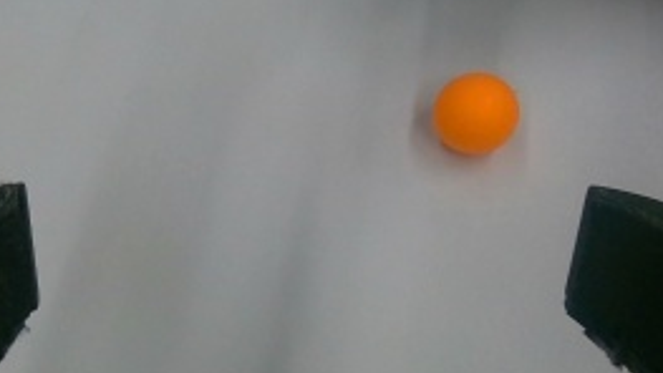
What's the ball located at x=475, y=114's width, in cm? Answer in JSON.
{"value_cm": 4.1}
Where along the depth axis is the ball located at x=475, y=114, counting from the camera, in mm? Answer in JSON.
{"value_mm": 258}
